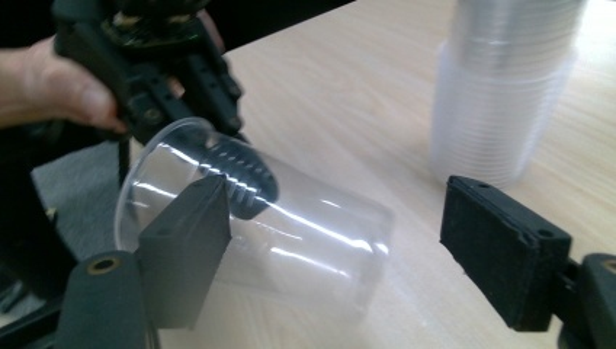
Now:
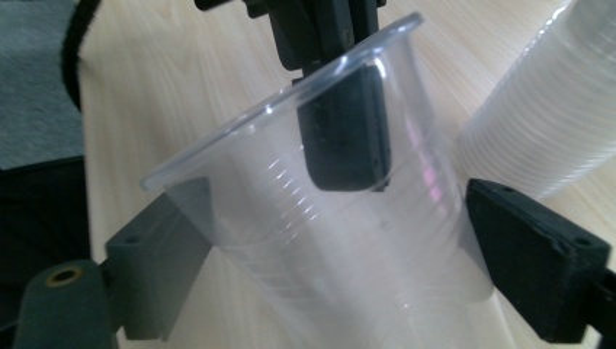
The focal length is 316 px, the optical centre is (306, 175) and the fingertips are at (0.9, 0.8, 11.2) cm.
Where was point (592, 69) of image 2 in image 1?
[479, 79]
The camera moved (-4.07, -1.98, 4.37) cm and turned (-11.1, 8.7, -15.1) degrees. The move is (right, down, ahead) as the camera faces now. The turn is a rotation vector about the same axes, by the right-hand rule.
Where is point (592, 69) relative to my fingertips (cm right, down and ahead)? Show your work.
In image 1: (479, 79)
Lens distortion: small
Corrected for the turn = (479, 79) rotated by (11.1, -8.7, 15.1) degrees = (456, 62)
Shift in x = 456 - 592 = -136 px
Pixels from centre = 456 - 306 = 150 px
Depth = (focal length * move right - pixels from centre * move ahead) / shift = (316 * (-4.07) - 150 * 4.37) / (-136) = (-1286.12 - 655.5) / (-136) = -1941.62 / (-136) = 14.3 cm
Right of the camera = (x - centre x) * depth / focal length = (592 - 306) * 14.3 / 316 = 12.9 cm
Down from the camera = (y - centre y) * depth / focal length = (69 - 175) * 14.3 / 316 = -4.8 cm
Offset = (right, down, depth) - fingertips = (12.9, -4.8, 14.3) - (0.9, 0.8, 11.2) = (12.0, -5.6, 3.1) cm
If I closed now, would that point be between the fingertips? no
